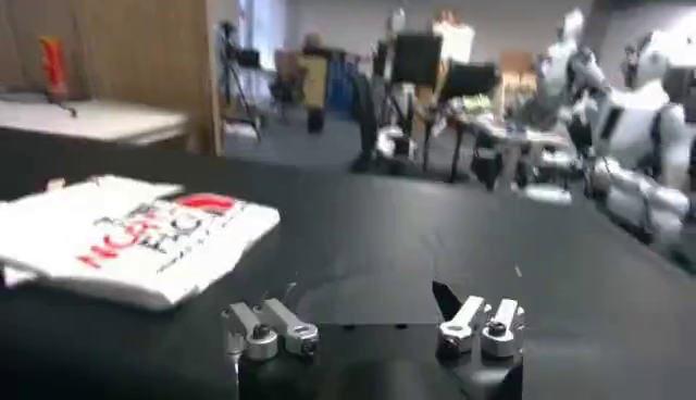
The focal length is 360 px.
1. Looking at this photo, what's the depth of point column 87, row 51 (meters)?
1.552 meters
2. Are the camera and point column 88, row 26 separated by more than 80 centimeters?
Yes
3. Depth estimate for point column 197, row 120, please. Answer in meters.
1.568 meters
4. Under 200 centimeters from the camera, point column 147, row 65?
Yes
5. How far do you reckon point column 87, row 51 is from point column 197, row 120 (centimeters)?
57.3 centimeters
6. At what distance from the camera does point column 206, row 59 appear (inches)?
59.3 inches
